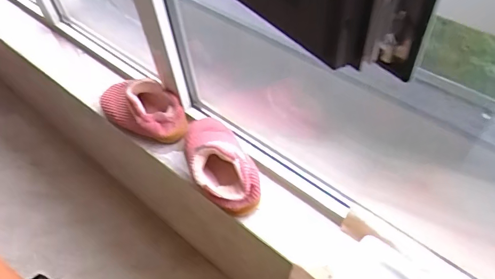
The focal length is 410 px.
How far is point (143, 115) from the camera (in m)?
0.93
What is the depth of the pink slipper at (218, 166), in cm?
85.5
